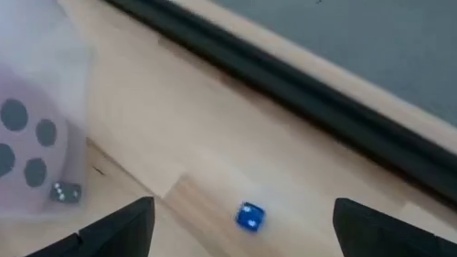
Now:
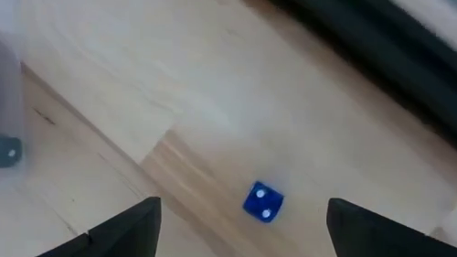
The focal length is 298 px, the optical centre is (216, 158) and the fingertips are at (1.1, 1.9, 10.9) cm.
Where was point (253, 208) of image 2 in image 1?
[243, 221]
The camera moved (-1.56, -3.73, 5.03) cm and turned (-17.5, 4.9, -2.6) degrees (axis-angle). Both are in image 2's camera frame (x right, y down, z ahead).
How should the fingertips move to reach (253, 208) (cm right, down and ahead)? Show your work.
Match in image 1: (243, 221)
Lens distortion: small
Corrected for the turn = (243, 221) rotated by (17.5, -4.9, 2.6) degrees = (216, 129)
Shift in y = 129 − 208 = -79 px
Pixels from centre = 129 − 158 = -29 px
Depth = (focal length × move down − pixels from centre × move ahead) ÷ shift = (298 × (-3.73) − (-29) × 5.03) ÷ (-79) = (-1111.54 − (-145.87)) ÷ (-79) = -965.67 ÷ (-79) = 12.2 cm
Right of the camera = (x − centre x) × depth ÷ focal length = (253 − 216) × 12.2 ÷ 298 = 1.5 cm
Down from the camera = (y − centre y) × depth ÷ focal length = (208 − 158) × 12.2 ÷ 298 = 2.0 cm
From the fingertips = (right, down, depth) − fingertips = (1.5, 2.0, 12.2) − (1.1, 1.9, 10.9) = (0.4, 0.1, 1.3) cm
Between the fingers? maybe
